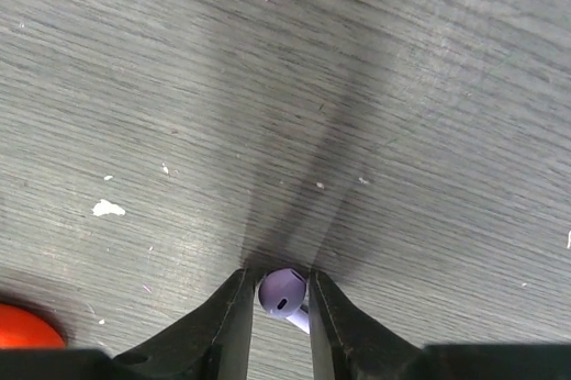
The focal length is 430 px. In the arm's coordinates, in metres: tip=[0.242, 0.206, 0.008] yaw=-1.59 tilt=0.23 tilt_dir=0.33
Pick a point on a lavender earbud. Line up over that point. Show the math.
Lavender earbud: at (283, 288)
Going straight down, the gripper lands at: (279, 278)
Offset right in the image ≈ 0.001 m
Offset up in the image ≈ 0.001 m
Image right, in the arm's axes = (cos(yaw), sin(yaw)) = (cos(-1.59), sin(-1.59)) = (-0.019, -1.000)
Image up, in the arm's axes = (-sin(yaw), cos(yaw)) = (1.000, -0.019)
Move = offset right · image right + offset up · image up = 0.001 · (-0.019, -1.000) + 0.001 · (1.000, -0.019) = (0.001, -0.001) m
Target = tip + move = (0.242, 0.206) + (0.001, -0.001) = (0.243, 0.205) m
Length of the move = √(0.001² + (-0.001)²) = 0.001 m
Lined up already (within 0.02 m)? 0.001 < 0.02, so yes
